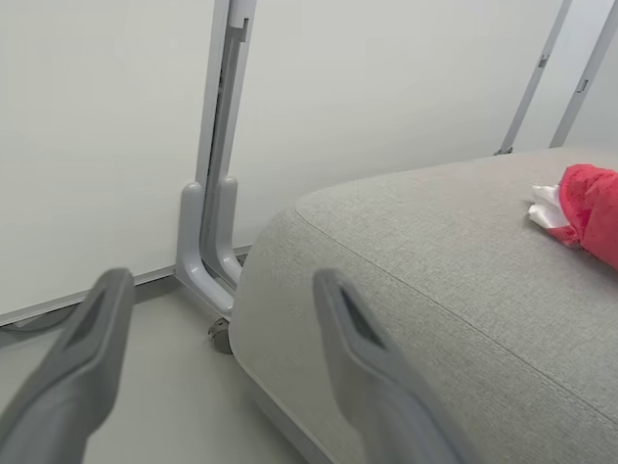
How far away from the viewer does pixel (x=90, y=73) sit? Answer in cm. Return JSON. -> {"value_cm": 59.1}
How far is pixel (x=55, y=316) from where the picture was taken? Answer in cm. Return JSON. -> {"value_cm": 77.2}
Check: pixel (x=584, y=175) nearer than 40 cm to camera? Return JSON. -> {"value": false}
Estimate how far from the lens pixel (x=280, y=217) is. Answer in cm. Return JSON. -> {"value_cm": 58.3}
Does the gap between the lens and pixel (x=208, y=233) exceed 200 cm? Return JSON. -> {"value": false}
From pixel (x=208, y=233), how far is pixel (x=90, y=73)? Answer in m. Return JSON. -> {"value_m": 0.375}
